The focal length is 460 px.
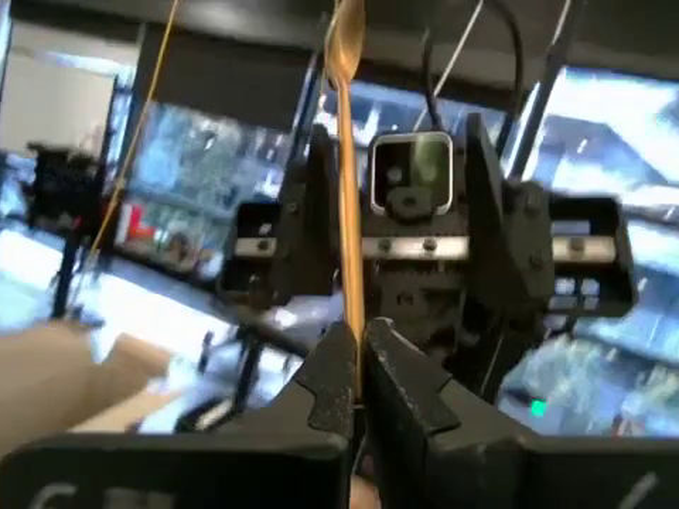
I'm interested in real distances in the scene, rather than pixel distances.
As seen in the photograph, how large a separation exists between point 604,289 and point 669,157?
3.49 metres

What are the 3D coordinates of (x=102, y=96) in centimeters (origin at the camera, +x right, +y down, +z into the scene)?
(-182.0, -121.0, 339.2)

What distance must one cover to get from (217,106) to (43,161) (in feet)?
5.10

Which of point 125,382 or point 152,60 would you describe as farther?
point 152,60

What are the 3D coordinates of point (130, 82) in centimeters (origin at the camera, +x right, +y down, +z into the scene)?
(-161.6, -132.9, 343.6)

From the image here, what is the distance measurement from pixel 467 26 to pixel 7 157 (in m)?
3.70

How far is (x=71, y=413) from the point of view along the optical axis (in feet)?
1.20

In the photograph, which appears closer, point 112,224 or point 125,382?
point 125,382

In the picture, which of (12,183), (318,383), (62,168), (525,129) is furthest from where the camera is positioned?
(12,183)

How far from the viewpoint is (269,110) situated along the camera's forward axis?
3322 mm

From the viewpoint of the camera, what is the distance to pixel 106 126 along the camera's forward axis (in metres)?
3.42

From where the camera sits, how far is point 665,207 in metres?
3.05

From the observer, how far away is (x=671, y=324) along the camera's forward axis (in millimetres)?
3071

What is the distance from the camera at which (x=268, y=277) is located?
23.4cm

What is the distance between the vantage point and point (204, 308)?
11.317ft

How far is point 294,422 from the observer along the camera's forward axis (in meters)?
0.06

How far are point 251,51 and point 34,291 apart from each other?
7.611 feet

